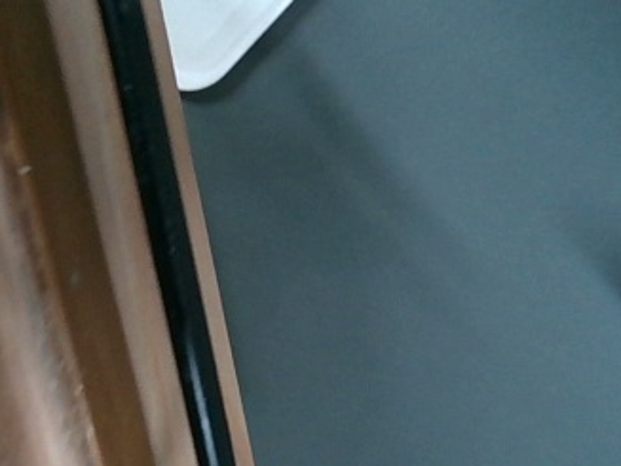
Q: Between the handle @ (156, 200) and the spot at (388, 368), which is further from where the shot was taken? Reply in plain English.
A: Ranking the spot at (388, 368) and the handle @ (156, 200) by depth, the farther comes out as the spot at (388, 368).
Q: Between the spot at (137, 29) and the spot at (251, 217), which is further from where the shot was taken? Reply in plain English.
A: Ranking the spot at (251, 217) and the spot at (137, 29) by depth, the farther comes out as the spot at (251, 217).
Q: Between the spot at (124, 233) and the spot at (538, 94), which is further from where the shot was taken? Reply in plain English.
A: Ranking the spot at (538, 94) and the spot at (124, 233) by depth, the farther comes out as the spot at (538, 94).
Q: I need the actual distance from the handle @ (156, 200) to the spot at (538, 94), not the on-screen one. I need it in cm. Reply in plain English.
A: A straight line from the handle @ (156, 200) to the spot at (538, 94) would be 28.1 cm long.
Q: At what distance from the camera does the spot at (392, 233) appear? I need it in cm. Reply in plain English.
A: The depth at the spot at (392, 233) is 42.8 cm.
Q: From where this photo was taken, how far away is the spot at (471, 118)? I need it in cm. Reply in plain English.
A: The camera is separated from the spot at (471, 118) by 40.5 cm.
